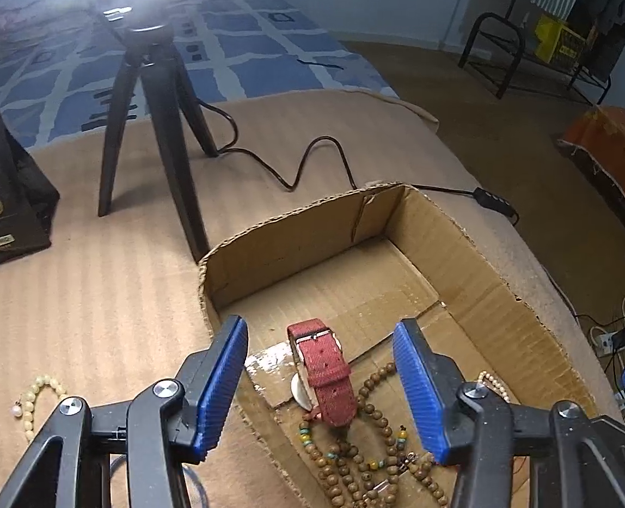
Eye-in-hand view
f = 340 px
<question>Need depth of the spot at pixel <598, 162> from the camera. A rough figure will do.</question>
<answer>approximately 1.00 m</answer>
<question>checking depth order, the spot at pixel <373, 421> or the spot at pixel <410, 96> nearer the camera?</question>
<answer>the spot at pixel <373, 421></answer>
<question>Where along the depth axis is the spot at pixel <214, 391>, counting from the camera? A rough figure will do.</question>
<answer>approximately 0.08 m</answer>
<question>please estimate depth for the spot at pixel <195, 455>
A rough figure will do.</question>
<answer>approximately 0.06 m</answer>
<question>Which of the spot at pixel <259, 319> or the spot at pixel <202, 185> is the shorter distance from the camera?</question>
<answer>the spot at pixel <259, 319></answer>
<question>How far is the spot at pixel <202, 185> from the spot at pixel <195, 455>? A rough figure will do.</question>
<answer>approximately 0.27 m</answer>
